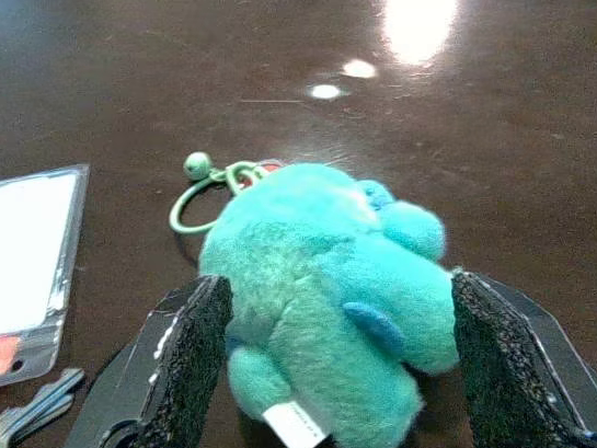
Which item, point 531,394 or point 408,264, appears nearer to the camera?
point 531,394

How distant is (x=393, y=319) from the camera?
11.8 centimetres

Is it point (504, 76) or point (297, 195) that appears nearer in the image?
point (297, 195)

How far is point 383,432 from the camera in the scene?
114 millimetres

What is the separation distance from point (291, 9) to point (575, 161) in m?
0.184

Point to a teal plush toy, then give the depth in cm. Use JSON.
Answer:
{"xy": [325, 302], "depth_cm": 12.2}

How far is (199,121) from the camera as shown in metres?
0.233

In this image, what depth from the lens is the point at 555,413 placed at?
0.067 metres

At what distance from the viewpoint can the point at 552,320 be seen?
3.22 inches

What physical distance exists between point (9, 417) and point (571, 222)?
8.88 inches

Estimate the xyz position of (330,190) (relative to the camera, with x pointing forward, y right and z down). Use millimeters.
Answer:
(142, 10, -11)

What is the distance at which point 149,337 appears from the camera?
8.1 cm

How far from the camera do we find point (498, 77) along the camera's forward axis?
0.222 meters

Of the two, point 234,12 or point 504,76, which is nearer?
point 504,76

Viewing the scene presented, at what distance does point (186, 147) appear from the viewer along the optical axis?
0.224m

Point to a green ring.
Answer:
(196, 187)

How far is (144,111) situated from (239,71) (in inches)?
2.26

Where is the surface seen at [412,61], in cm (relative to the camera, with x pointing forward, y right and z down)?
(23.6, 6.0, -8.6)

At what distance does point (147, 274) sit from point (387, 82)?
0.151 metres
